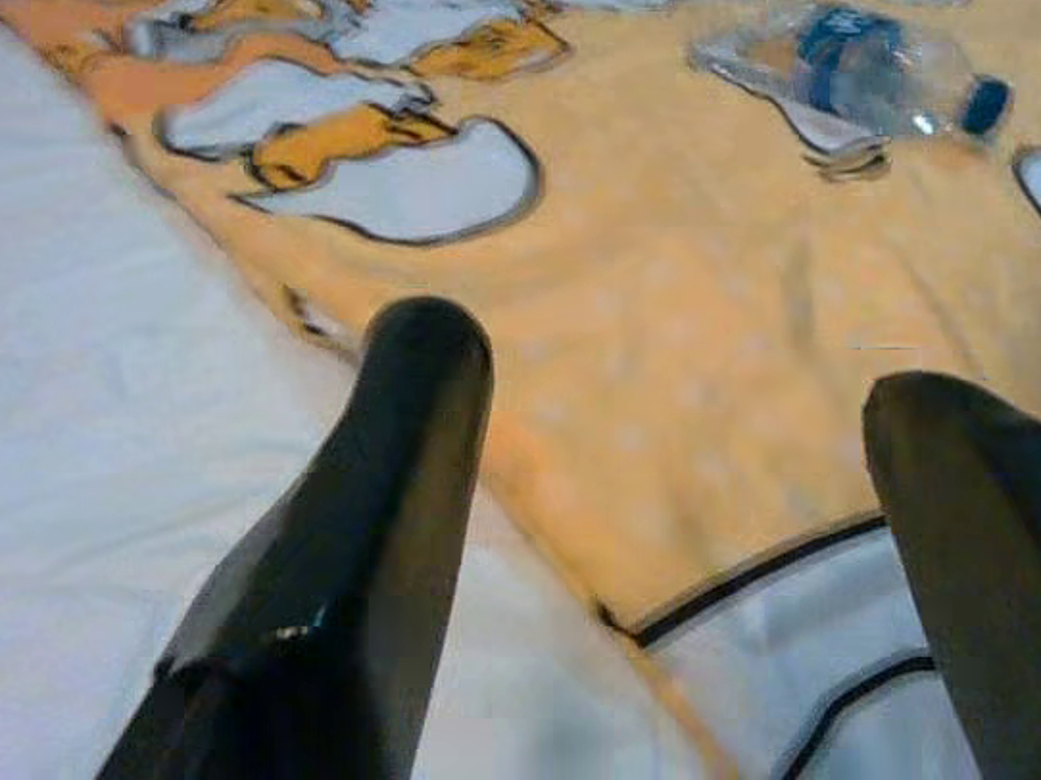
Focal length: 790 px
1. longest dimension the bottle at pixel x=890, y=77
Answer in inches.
4.5 inches, roughly.
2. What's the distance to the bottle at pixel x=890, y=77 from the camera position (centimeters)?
The camera is 42.3 centimeters from the bottle at pixel x=890, y=77.
